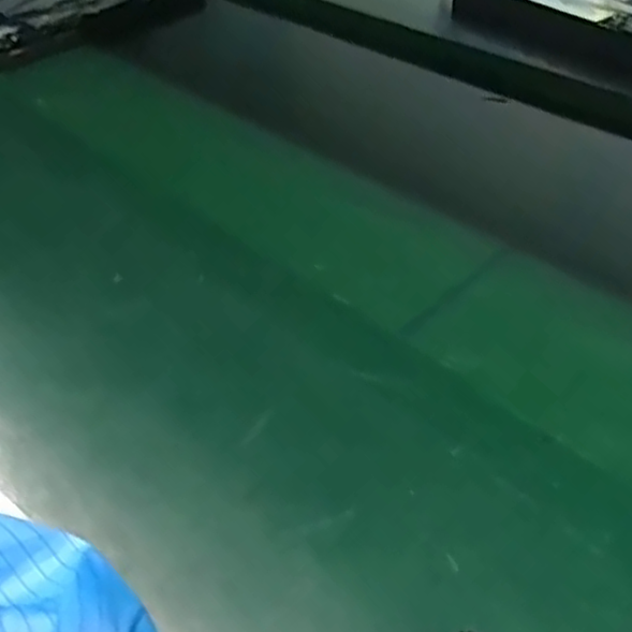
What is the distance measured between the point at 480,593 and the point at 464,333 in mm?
162

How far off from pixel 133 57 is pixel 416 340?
56.8cm

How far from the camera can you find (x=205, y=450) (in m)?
0.321

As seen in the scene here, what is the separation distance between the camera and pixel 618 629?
0.839 ft

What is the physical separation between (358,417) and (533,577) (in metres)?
0.101

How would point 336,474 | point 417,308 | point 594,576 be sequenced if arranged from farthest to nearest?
point 417,308
point 336,474
point 594,576

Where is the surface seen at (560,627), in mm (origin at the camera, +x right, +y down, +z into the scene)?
(90, 115, 259)

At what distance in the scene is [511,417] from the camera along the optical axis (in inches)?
13.42

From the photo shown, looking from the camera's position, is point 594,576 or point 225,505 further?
point 225,505

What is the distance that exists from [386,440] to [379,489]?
2.5 centimetres

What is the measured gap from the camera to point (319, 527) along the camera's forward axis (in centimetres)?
29.7

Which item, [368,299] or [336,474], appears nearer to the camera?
[336,474]

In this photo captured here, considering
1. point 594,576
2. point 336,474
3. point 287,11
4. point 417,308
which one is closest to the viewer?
point 594,576

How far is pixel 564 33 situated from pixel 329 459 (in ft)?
1.884

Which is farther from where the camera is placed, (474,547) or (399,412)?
(399,412)

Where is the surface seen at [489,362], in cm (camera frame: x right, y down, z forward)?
(9.3, 2.5, 38.0)

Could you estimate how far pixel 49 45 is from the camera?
77.0cm

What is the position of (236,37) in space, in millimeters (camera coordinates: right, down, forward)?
(-101, -356, 936)

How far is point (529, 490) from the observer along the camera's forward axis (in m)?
0.304

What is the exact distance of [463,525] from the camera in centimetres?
29.3

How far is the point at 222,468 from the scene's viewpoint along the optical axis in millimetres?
317

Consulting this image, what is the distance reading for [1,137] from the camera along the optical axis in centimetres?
68.9
